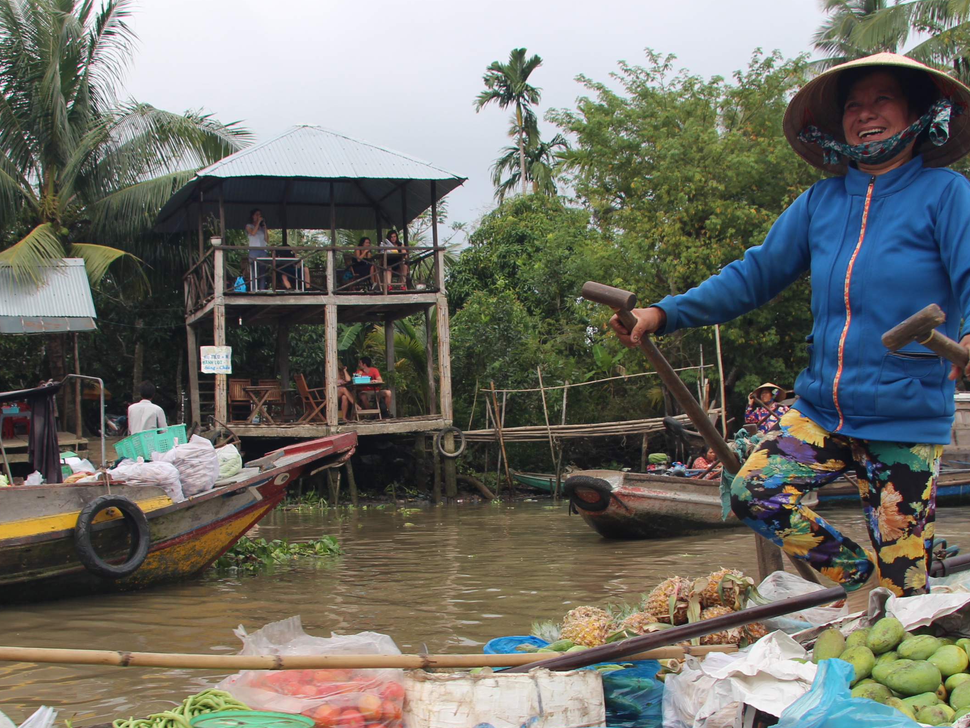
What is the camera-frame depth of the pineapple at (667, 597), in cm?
400.8
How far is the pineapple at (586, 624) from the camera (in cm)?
371.5
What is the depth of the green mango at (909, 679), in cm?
262.7
